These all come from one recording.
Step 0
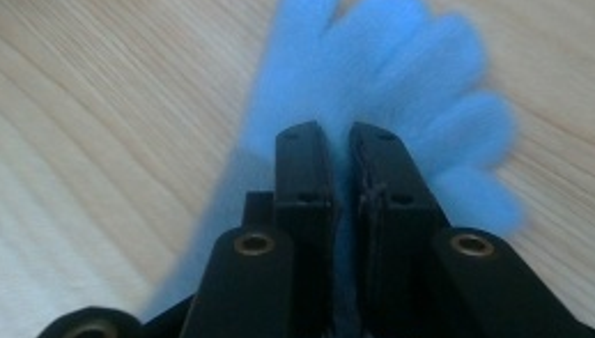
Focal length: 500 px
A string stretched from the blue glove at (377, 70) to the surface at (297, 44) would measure 19 mm.
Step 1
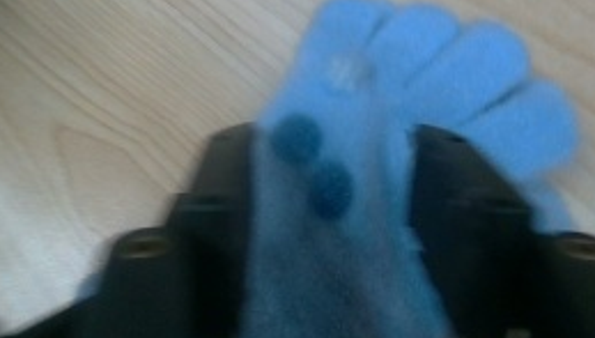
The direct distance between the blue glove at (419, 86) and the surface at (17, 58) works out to 130 mm.
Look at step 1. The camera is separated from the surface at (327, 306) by 101 mm.
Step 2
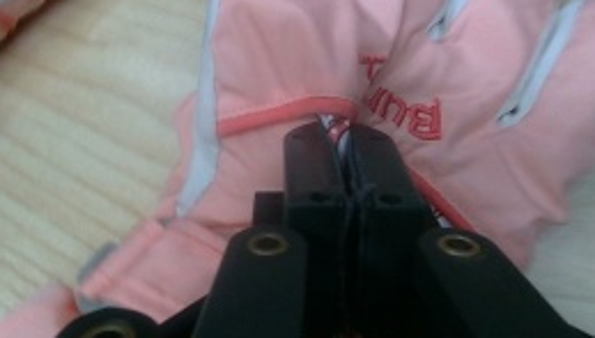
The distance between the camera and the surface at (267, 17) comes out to 105 mm.
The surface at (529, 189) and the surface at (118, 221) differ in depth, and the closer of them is the surface at (529, 189).
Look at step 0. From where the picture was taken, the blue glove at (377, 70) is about 103 mm away.
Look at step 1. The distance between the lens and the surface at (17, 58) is 161 mm.
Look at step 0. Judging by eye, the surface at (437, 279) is 64 mm from the camera.
